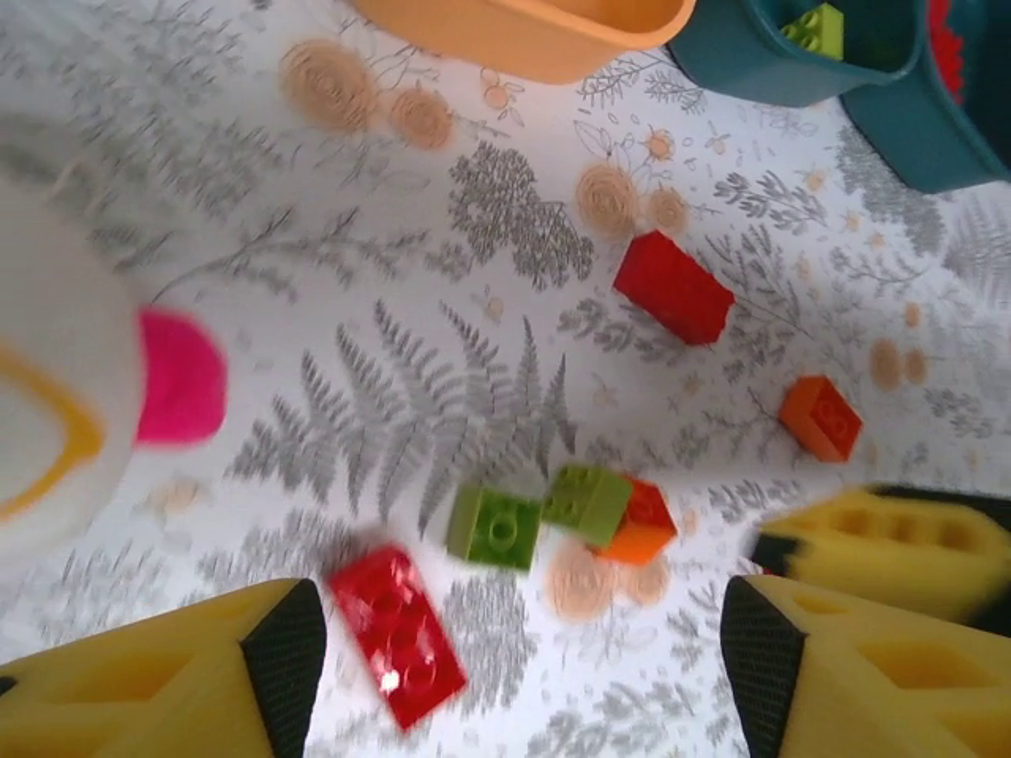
Measured across, the long red brick near <395, 637> comes to 1.2 inches.
In this image, the depth of the green brick near <495, 525> is roughly 10.2 inches.
The real-world width of the orange brick near <822, 417> is close to 1.5 inches.
